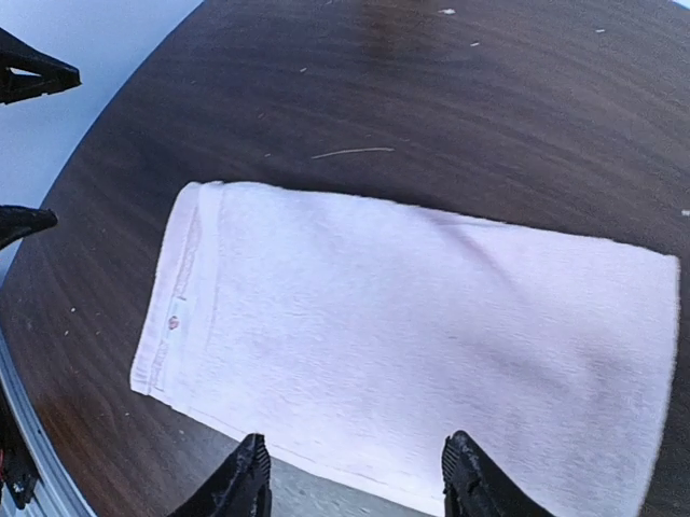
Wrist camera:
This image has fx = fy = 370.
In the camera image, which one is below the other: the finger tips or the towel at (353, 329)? the finger tips
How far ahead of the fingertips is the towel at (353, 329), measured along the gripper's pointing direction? 3.5 inches
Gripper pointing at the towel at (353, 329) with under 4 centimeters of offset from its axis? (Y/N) Y
